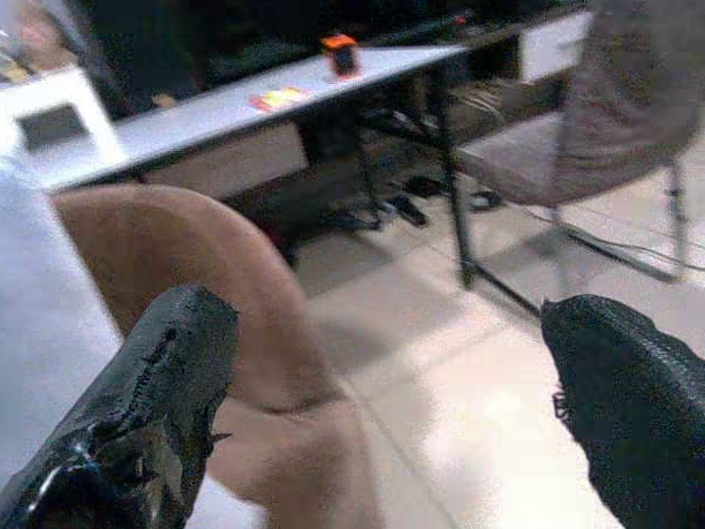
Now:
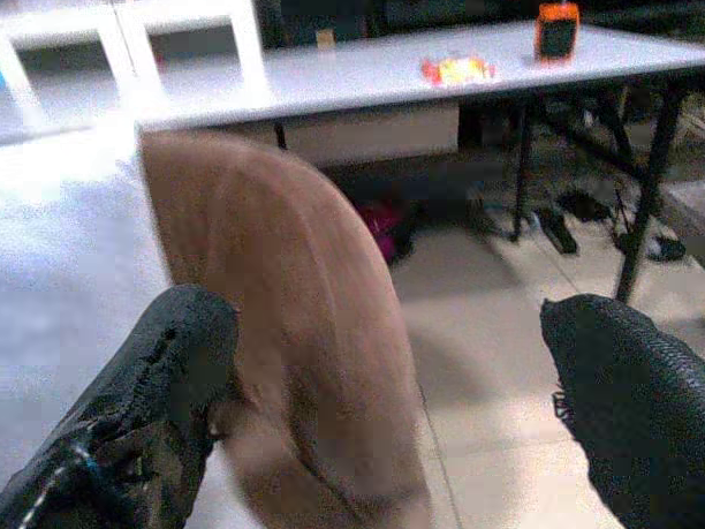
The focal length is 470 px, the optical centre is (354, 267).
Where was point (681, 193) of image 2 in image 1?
[470, 149]
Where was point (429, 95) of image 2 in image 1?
[261, 119]
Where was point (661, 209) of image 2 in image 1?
[463, 165]
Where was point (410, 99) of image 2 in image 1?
[249, 125]
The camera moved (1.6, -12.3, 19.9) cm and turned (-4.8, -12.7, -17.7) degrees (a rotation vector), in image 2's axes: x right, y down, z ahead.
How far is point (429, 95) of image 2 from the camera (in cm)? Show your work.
Same point in image 1: (261, 119)
Lens distortion: small
With the camera's turn undone = (261, 119) rotated by (4.8, 12.7, 17.7) degrees = (420, 70)
Shift in y = 70 − 95 = -25 px
Pixels from centre = 70 − 267 = -197 px
Depth = (focal length × move down − pixels from centre × move ahead) / shift = (470 × (-12.3) − (-197) × 19.9) / (-25) = (-5781 − (-3920.3)) / (-25) = -1860.7 / (-25) = 74.4 cm
